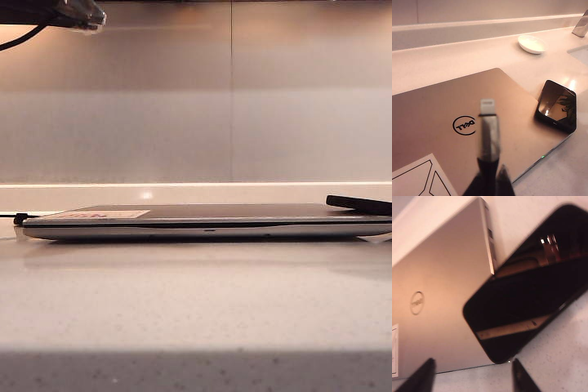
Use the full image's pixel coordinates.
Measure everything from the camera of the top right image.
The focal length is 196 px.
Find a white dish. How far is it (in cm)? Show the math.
Location: (531, 43)
Edges: (517, 40), (545, 48)
Apparent size = √((545 - 517)² + (48 - 40)²) = 29 px
True size ≈ 9.5 cm
Distance = focal length · true size / apparent size = 196 · 9.5 / 29 = 64.2 cm
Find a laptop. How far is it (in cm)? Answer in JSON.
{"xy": [435, 119], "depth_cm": 31.0}
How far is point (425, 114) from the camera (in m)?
0.313
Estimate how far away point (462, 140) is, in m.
0.293
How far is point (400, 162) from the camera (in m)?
0.249
